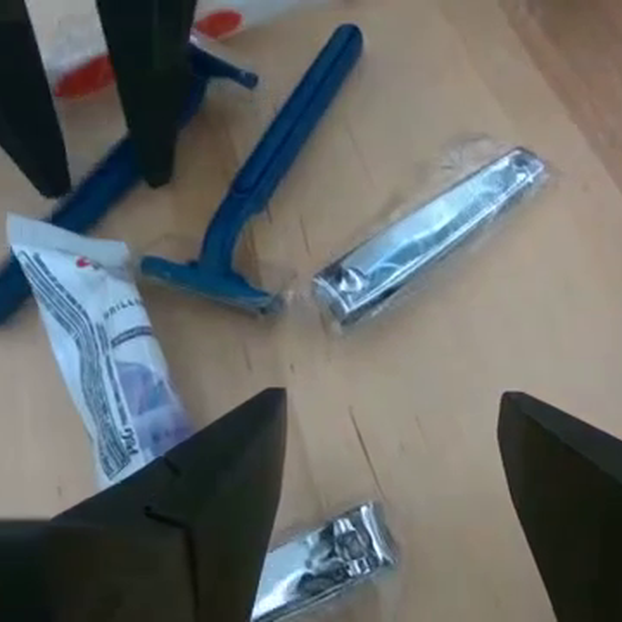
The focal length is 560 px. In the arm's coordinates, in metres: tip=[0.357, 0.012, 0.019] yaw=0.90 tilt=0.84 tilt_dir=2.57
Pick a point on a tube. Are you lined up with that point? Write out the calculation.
Tube: pixel (99, 353)
Going straight down, the gripper lands at: (407, 448)
Offset right in the picture ≈ -0.072 m
Offset up in the picture ≈ 0.018 m
Picture right, in the arm's axes = (cos(yaw), sin(yaw)) = (cos(0.90), sin(0.90)) = (0.622, 0.783)
Picture up, in the arm's axes = (-sin(yaw), cos(yaw)) = (-0.783, 0.622)
Move = offset right × picture right + offset up × picture up = -0.072 × (0.622, 0.783) + 0.018 × (-0.783, 0.622) = (-0.059, -0.045) m
New position = tip + move = (0.357, 0.012) + (-0.059, -0.045) = (0.298, -0.033) m
Length of the move = √((-0.059)² + (-0.045)²) = 0.074 m
Lined up (within 0.02 m)? 0.074 ≥ 0.02, so no
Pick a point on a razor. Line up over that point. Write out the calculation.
Razor: pixel (251, 173)
Going straight down, the gripper lands at: (407, 448)
Offset right in the picture ≈ -0.041 m
Offset up in the picture ≈ 0.073 m
Picture right, in the arm's axes = (cos(yaw), sin(yaw)) = (cos(0.90), sin(0.90)) = (0.622, 0.783)
Picture up, in the arm's axes = (-sin(yaw), cos(yaw)) = (-0.783, 0.622)
Move = offset right × picture right + offset up × picture up = -0.041 × (0.622, 0.783) + 0.073 × (-0.783, 0.622) = (-0.083, 0.013) m
New position = tip + move = (0.357, 0.012) + (-0.083, 0.013) = (0.274, 0.025) m
Length of the move = √((-0.083)² + 0.013²) = 0.084 m
Already lined up (within 0.02 m)? 0.084 ≥ 0.02, so no
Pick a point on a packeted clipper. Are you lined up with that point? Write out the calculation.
Packeted clipper: pixel (320, 562)
Going straight down, the gripper lands at: (407, 448)
Offset right in the picture ≈ -0.020 m
Offset up in the picture ≈ -0.026 m
Picture right, in the arm's axes = (cos(yaw), sin(yaw)) = (cos(0.90), sin(0.90)) = (0.622, 0.783)
Picture up, in the arm's axes = (-sin(yaw), cos(yaw)) = (-0.783, 0.622)
Move = offset right × picture right + offset up × picture up = -0.020 × (0.622, 0.783) + (-0.026) × (-0.783, 0.622) = (0.008, -0.032) m
New position = tip + move = (0.357, 0.012) + (0.008, -0.032) = (0.365, -0.020) m
Length of the move = √(0.008² + (-0.032)²) = 0.033 m
Lined up (within 0.02 m)? 0.033 ≥ 0.02, so no
